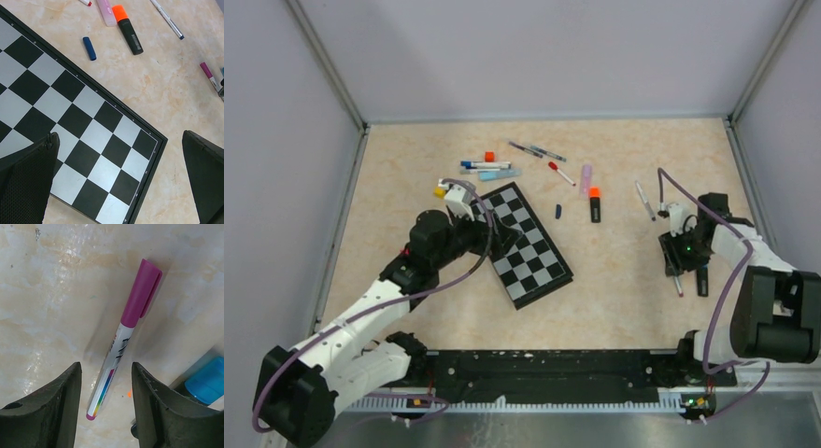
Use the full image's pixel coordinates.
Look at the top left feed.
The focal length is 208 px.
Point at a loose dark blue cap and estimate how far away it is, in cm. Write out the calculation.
Pixel: (89, 47)
Opposite edges: (85, 37), (94, 60)
Apparent size = √((94 − 85)² + (60 − 37)²) = 25 px
Actual size ≈ 4.3 cm
Distance = focal length × actual size / apparent size = 208 × 4.3 / 25 = 35.8 cm
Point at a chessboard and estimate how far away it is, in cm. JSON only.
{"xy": [11, 84], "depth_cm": 24.9}
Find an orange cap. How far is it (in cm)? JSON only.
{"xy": [120, 12], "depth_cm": 41.0}
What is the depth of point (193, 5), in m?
0.581
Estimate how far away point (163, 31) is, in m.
0.482
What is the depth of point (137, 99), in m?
0.385
